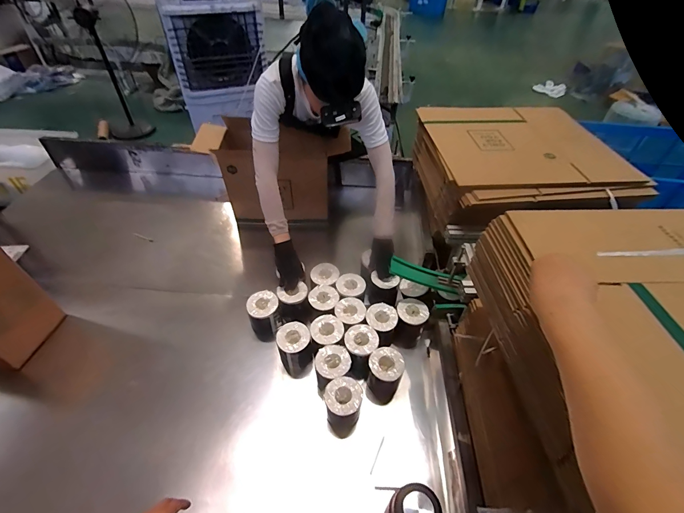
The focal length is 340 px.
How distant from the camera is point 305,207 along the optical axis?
138.7 cm

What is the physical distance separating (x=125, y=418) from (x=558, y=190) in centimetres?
135.5

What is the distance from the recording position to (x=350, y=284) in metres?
1.076

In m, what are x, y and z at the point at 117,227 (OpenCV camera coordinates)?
(-0.944, -0.124, 1.422)

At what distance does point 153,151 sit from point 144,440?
124.4 cm

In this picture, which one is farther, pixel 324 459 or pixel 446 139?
pixel 446 139

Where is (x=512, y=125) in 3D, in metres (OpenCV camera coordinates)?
(0.586, -0.451, 1.164)

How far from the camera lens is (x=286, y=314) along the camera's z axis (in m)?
1.072

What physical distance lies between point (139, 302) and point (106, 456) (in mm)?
523

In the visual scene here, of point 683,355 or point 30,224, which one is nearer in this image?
point 683,355

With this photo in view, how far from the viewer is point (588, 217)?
599mm

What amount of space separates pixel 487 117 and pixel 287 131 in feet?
2.341

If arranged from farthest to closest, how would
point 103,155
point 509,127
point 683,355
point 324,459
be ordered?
point 103,155, point 509,127, point 324,459, point 683,355

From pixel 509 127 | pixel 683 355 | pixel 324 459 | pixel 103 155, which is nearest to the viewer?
pixel 683 355

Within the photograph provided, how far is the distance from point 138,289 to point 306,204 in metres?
0.718

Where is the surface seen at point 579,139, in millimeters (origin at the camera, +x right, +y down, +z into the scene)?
(772, -379, 1098)

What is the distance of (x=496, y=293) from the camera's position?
609 mm

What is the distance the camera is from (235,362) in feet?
3.392

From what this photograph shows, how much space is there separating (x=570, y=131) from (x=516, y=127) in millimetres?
177

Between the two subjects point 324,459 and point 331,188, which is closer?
point 324,459

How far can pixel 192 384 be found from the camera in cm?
100.1

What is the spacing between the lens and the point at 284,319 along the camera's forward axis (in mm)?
1060

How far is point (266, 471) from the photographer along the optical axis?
855 mm
